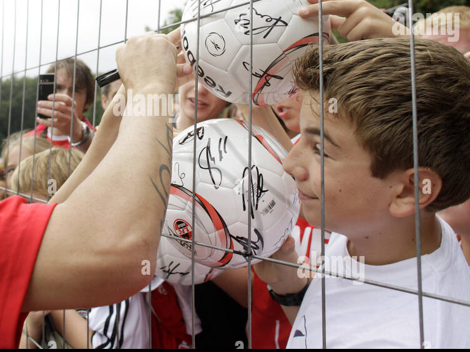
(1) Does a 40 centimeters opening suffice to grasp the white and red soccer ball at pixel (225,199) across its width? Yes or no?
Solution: Yes
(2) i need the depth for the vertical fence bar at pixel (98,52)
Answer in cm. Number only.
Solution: 105.2
